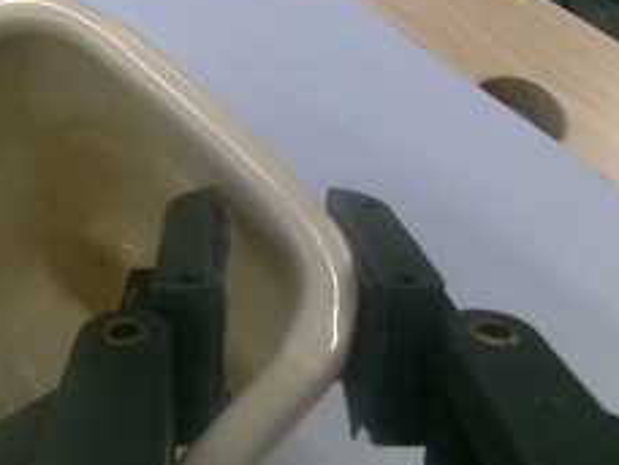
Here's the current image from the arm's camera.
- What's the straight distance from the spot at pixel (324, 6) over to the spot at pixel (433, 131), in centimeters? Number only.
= 8.6
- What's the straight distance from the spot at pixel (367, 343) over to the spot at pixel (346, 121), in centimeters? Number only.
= 19.8
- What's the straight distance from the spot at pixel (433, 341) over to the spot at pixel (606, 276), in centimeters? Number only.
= 20.5
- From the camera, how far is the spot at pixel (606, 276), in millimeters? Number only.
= 256
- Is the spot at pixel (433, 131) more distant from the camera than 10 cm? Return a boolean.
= true
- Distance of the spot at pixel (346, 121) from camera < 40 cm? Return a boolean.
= true
